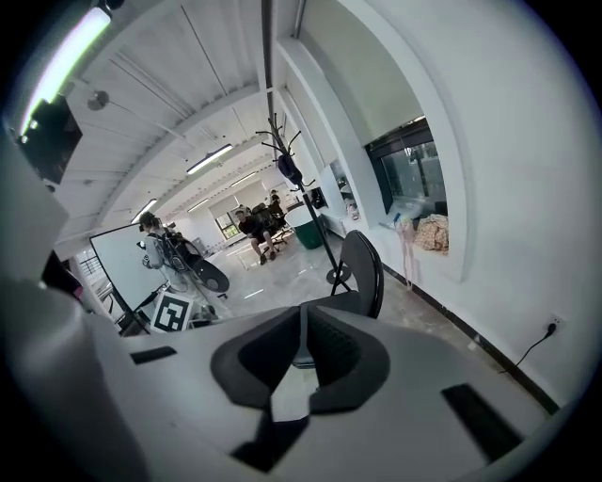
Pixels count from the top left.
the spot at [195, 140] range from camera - 2.1 m
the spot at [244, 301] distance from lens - 2.0 m
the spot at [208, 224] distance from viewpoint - 4.6 m
